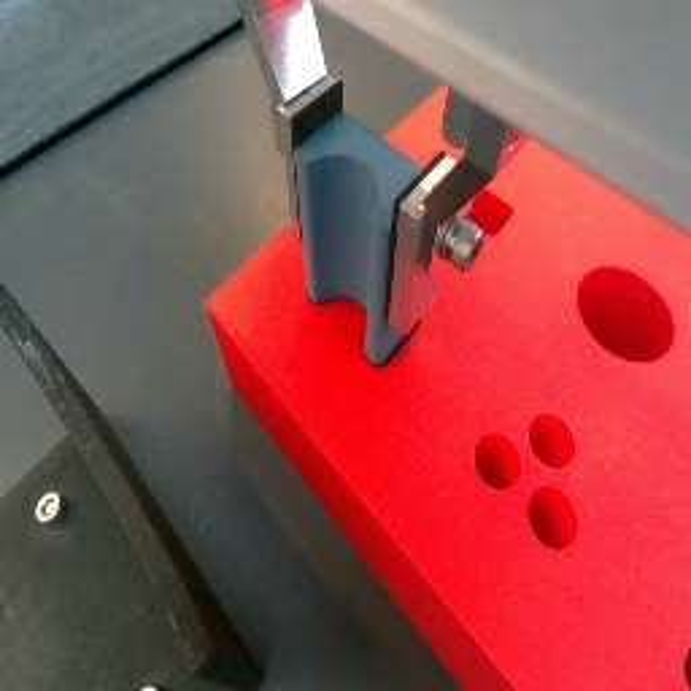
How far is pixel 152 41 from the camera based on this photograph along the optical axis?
0.311 meters

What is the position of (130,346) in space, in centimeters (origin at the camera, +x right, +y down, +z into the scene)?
(-10.6, 0.1, 21.4)

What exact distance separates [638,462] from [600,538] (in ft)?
0.084

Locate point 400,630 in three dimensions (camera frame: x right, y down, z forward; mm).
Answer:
(24, 81, 158)

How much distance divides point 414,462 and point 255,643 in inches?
3.22

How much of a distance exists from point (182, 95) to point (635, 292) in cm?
29.8

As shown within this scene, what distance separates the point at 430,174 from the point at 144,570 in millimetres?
145

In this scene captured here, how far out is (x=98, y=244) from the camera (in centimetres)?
24.5

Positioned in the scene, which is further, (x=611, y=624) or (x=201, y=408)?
(x=201, y=408)

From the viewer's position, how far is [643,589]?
4.65 inches

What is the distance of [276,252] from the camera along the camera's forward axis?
0.574ft

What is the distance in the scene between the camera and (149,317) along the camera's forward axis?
222 mm

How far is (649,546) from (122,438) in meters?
0.204

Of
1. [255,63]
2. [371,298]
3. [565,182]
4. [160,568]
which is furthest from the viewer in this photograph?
[255,63]

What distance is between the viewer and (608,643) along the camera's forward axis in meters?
0.113

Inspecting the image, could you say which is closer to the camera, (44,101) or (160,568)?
(160,568)

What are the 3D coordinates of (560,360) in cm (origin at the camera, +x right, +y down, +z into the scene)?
(8.0, 0.4, 15.1)

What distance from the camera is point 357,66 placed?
321 mm

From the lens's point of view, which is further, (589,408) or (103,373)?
(103,373)

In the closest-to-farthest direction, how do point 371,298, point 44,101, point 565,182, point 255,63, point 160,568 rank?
1. point 160,568
2. point 371,298
3. point 565,182
4. point 44,101
5. point 255,63

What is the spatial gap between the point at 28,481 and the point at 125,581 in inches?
2.32

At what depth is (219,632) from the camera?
12.0 cm

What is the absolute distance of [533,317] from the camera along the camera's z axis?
15.9 centimetres
